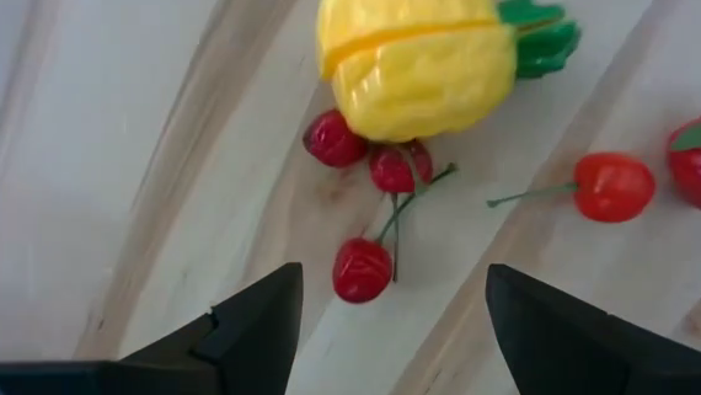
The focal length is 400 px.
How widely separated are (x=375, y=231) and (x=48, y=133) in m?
0.13

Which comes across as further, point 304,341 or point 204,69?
point 304,341

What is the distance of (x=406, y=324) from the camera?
0.546 feet

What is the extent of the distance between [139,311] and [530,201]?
6.57 inches

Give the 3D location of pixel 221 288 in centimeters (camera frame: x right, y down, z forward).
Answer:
(-5.3, 3.8, 16.5)

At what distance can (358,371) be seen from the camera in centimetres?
17.3

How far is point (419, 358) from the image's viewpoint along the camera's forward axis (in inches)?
6.71

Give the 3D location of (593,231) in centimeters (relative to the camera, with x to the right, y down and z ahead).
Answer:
(9.6, 1.4, 15.3)

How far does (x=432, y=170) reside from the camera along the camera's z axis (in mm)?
142

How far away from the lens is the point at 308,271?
6.36 inches

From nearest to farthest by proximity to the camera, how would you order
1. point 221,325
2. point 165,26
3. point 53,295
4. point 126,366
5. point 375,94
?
1. point 126,366
2. point 221,325
3. point 375,94
4. point 165,26
5. point 53,295

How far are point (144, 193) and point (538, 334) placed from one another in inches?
5.67

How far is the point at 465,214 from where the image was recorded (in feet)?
0.50

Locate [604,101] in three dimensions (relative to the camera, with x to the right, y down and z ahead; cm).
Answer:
(9.2, -3.5, 14.2)

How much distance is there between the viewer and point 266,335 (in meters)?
0.07

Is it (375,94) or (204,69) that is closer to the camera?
(375,94)

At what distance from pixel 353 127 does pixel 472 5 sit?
4.4cm

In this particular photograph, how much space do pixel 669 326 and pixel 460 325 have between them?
90 mm

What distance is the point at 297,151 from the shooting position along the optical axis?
0.15 meters

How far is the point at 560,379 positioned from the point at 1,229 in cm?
20.2

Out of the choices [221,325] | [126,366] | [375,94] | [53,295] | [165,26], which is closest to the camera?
[126,366]

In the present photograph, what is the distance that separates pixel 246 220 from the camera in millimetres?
157
